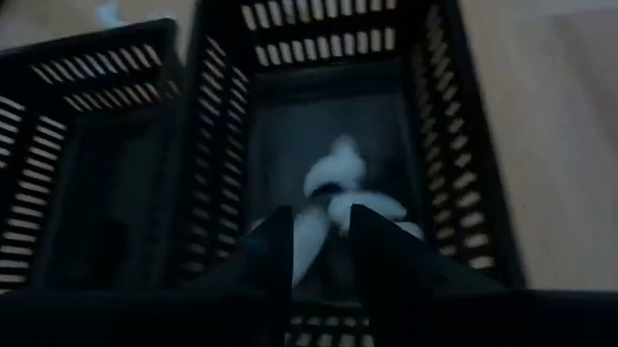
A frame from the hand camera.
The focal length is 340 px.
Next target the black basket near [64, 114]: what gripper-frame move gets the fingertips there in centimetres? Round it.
Measured from the fingertips in the gripper frame, the black basket near [64, 114] lies 14 centimetres left, 1 centimetre up and 10 centimetres forward.
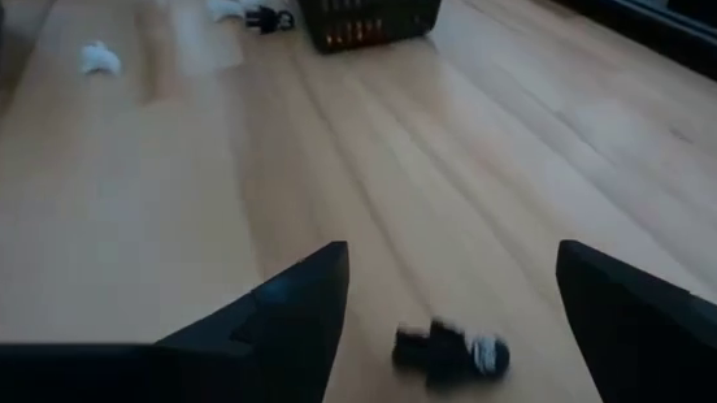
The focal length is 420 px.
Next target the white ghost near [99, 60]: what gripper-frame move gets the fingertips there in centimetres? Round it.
Measured from the fingertips in the gripper frame, the white ghost near [99, 60] lies 22 centimetres left, 4 centimetres up and 21 centimetres forward.
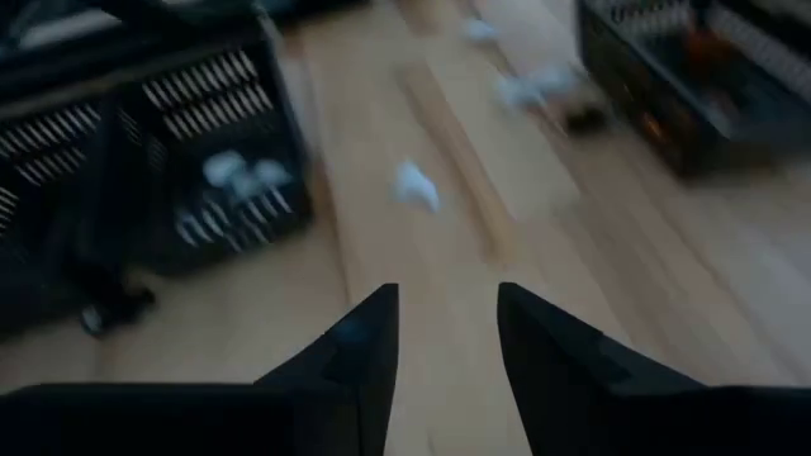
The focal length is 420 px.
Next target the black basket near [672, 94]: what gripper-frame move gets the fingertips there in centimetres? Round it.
Measured from the fingertips in the gripper frame, the black basket near [672, 94] lies 11 centimetres right, 5 centimetres up and 11 centimetres forward.
